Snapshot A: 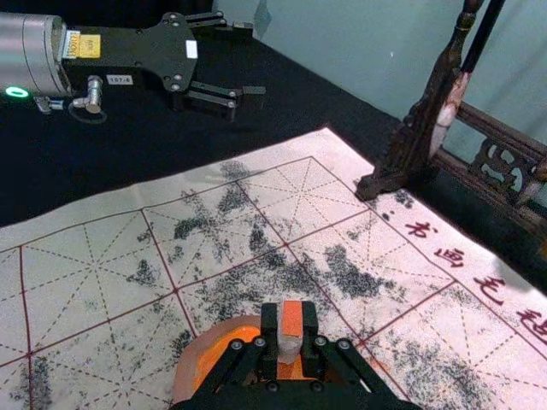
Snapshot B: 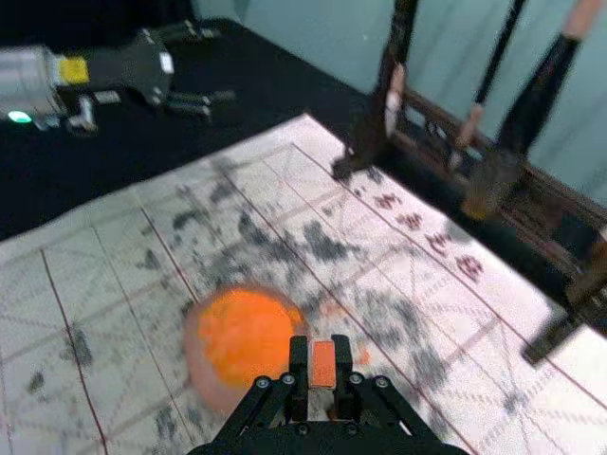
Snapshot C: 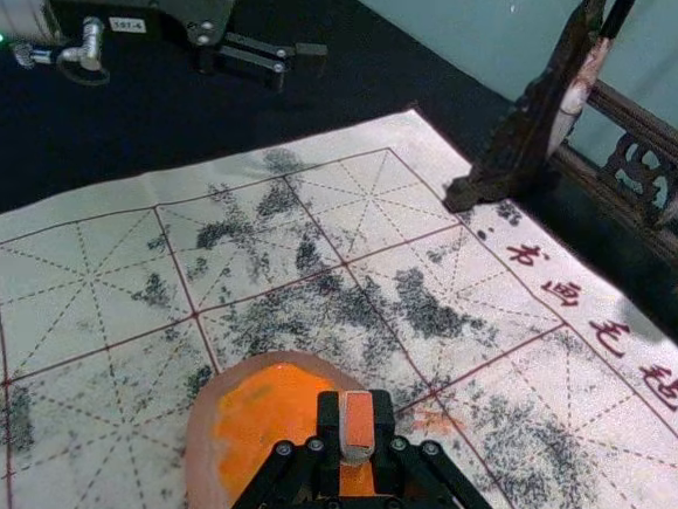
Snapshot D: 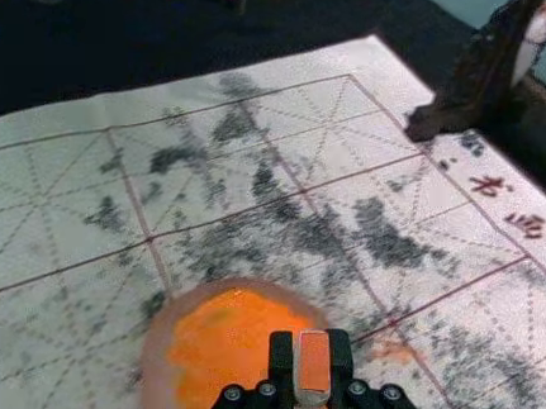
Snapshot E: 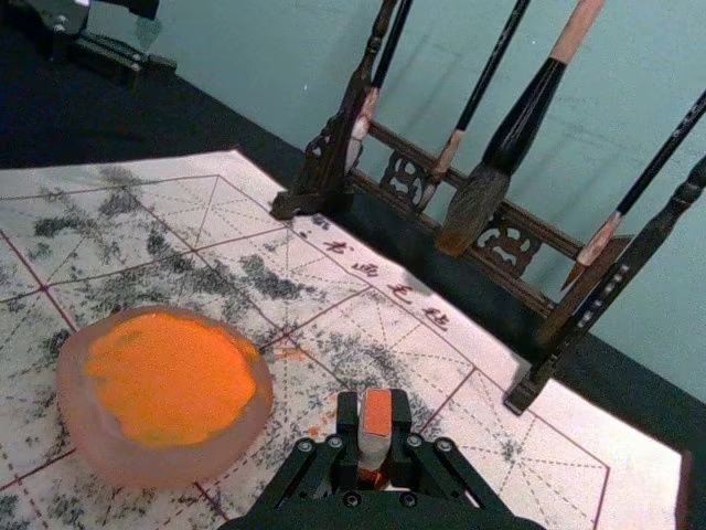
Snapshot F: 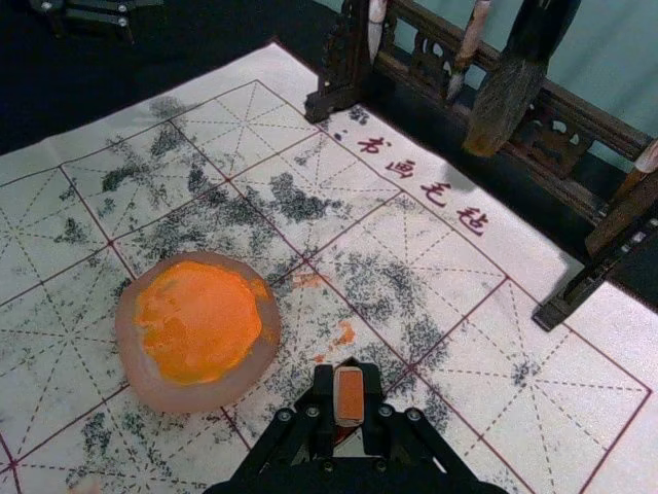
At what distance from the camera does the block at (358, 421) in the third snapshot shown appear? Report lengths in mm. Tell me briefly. Estimated at 149 mm.
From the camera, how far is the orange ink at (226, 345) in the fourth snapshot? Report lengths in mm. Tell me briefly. It's about 230 mm away.
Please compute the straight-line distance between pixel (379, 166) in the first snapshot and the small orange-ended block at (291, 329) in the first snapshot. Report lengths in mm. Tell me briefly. Approximately 216 mm.
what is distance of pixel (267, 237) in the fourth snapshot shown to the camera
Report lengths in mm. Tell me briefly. The camera is 290 mm from pixel (267, 237) in the fourth snapshot shown.
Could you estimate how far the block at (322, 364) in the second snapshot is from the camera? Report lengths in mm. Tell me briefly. The camera is 150 mm from the block at (322, 364) in the second snapshot.
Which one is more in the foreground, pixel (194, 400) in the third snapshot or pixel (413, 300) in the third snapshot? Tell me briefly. Pixel (194, 400) in the third snapshot is closest.
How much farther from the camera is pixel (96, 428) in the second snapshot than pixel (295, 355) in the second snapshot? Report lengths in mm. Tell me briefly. 101 mm.
